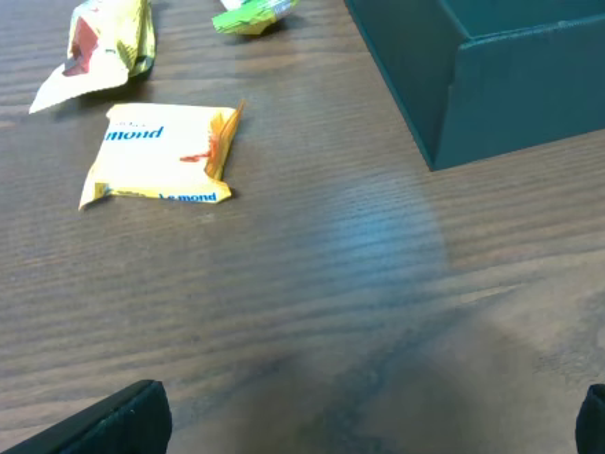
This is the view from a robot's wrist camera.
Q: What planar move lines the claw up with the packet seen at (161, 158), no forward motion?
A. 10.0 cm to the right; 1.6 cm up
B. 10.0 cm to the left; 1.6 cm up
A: B
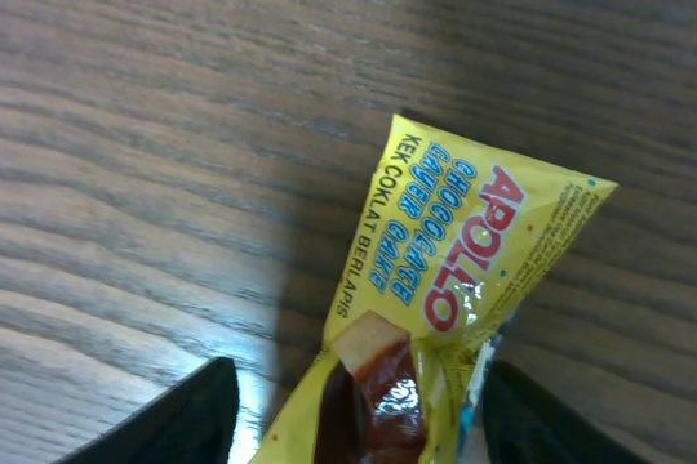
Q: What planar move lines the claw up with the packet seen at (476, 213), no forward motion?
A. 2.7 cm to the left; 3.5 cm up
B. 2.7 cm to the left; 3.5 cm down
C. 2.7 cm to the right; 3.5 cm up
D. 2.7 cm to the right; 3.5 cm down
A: C
